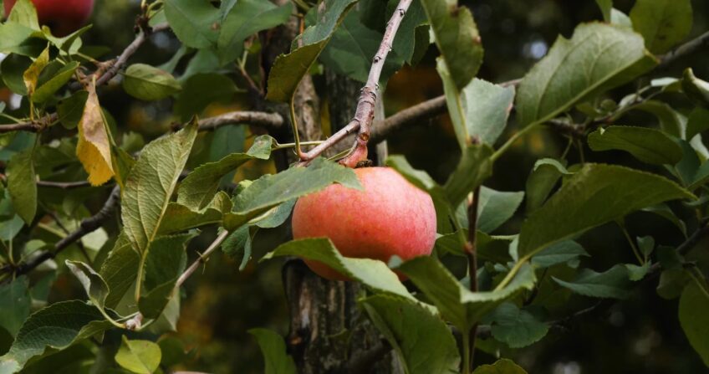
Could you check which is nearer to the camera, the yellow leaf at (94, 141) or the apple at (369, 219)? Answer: The apple.
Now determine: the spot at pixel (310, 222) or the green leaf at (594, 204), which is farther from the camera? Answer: The spot at pixel (310, 222).
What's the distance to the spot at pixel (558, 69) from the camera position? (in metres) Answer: 0.618 metres.
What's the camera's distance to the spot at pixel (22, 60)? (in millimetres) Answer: 966 millimetres.
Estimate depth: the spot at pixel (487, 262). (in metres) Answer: 0.835 metres.
